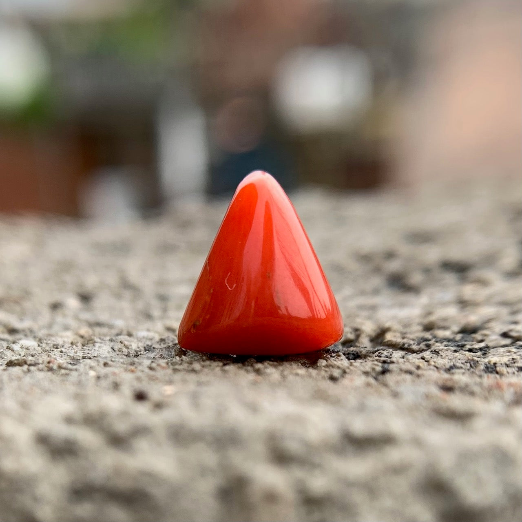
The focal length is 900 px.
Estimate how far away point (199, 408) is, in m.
0.051
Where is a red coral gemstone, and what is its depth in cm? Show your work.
Location: (261, 282)
Edges: (257, 354), (264, 172)
Size in the image = √((264 - 257)² + (354 - 172)²) = 182 px
Real size ≈ 1.2 cm
Distance from the camera = focal length × real size / size in the image = 900 × 1.2 / 182 = 5.9 cm
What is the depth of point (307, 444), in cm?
4.8
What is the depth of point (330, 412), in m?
0.051
